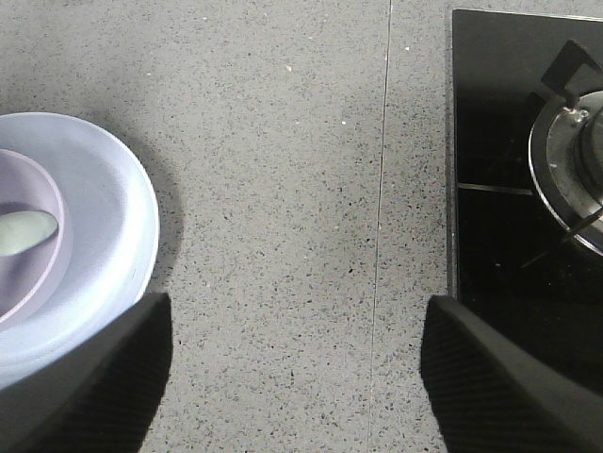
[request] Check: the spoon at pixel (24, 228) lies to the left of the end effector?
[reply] yes
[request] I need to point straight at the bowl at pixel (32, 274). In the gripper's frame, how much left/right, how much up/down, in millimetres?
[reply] The sideways and vertical offset from the gripper's axis to the bowl at pixel (32, 274) is 195 mm left and 94 mm down.
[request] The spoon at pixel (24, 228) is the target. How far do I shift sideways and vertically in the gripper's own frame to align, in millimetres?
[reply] Move the gripper 197 mm left and 60 mm down.
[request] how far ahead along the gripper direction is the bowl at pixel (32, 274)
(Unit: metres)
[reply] 0.205 m forward.
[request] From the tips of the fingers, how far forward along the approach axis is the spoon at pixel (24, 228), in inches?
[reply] The spoon at pixel (24, 228) is 8.3 in ahead.
